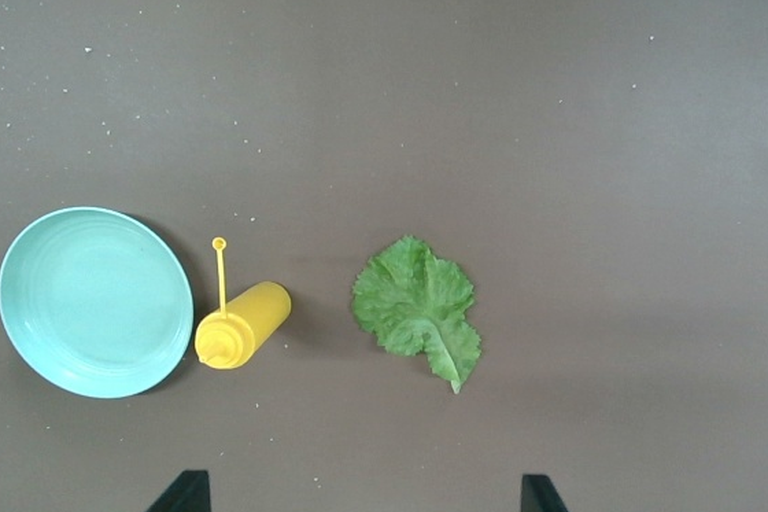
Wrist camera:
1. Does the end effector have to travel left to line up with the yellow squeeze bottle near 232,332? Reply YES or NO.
YES
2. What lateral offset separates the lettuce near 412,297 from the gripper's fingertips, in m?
0.021 m to the right
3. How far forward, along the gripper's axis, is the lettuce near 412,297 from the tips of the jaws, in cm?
38.6 cm
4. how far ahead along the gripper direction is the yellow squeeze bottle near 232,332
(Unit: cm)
25.0 cm
